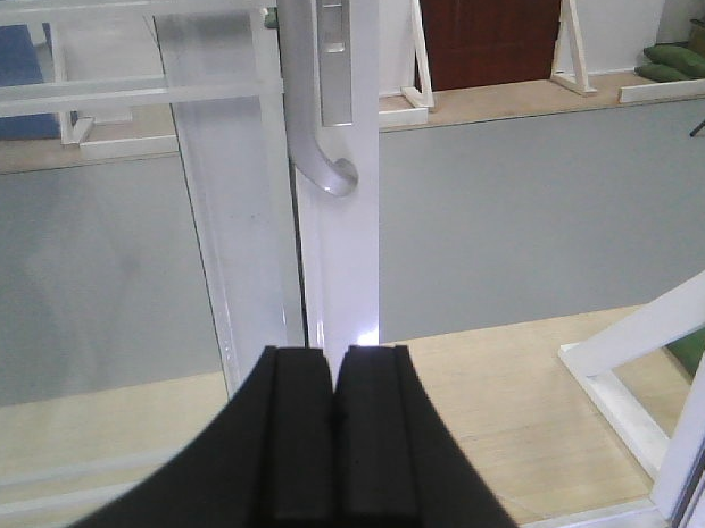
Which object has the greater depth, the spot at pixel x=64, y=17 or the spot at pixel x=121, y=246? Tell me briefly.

The spot at pixel x=121, y=246 is further.

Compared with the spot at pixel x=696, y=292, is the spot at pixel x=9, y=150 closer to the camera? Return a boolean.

true

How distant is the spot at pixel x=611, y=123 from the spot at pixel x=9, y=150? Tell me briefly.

Close to 2.868 metres.

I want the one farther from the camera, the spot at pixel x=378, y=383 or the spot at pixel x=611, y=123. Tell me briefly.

I'd go with the spot at pixel x=611, y=123.

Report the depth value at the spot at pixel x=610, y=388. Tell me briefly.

About 1.220 metres from the camera.

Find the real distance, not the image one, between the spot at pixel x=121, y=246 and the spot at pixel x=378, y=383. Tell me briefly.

Close to 0.482 metres.

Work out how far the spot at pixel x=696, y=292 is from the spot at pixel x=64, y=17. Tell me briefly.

It comes to 0.946 metres.

